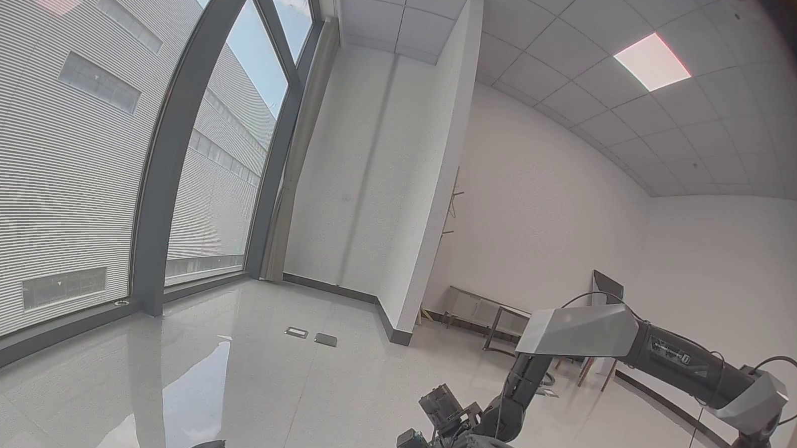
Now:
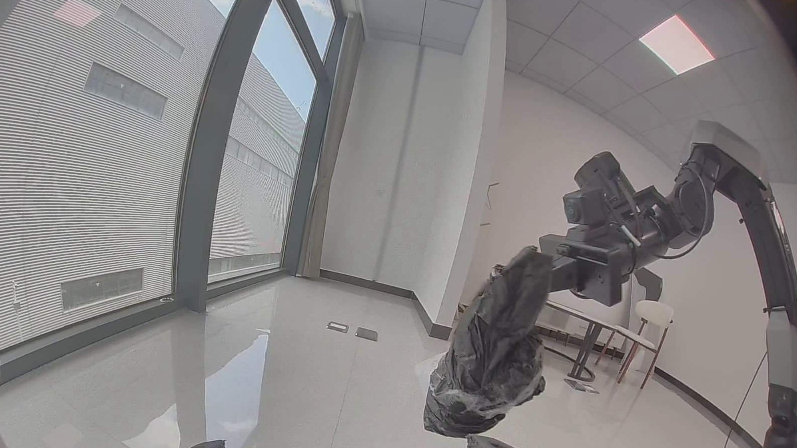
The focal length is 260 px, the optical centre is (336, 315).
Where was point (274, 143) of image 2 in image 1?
[246, 143]
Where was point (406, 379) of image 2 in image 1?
[363, 386]
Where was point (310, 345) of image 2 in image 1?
[267, 351]
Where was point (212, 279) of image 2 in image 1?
[172, 281]
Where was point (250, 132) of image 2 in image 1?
[222, 131]
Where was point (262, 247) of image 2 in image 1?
[227, 248]
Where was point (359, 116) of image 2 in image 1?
[331, 121]
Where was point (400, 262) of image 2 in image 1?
[365, 267]
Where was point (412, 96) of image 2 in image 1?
[384, 103]
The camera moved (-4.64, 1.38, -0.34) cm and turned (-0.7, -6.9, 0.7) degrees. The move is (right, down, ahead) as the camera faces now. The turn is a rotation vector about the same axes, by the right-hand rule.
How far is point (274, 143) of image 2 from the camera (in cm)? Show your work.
In image 1: (246, 143)
Lens distortion: too large to triangulate
Estimated depth: about 175.0 cm
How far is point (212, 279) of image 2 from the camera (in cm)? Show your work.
In image 1: (172, 281)
Lens distortion: too large to triangulate
Estimated depth: about 150.2 cm
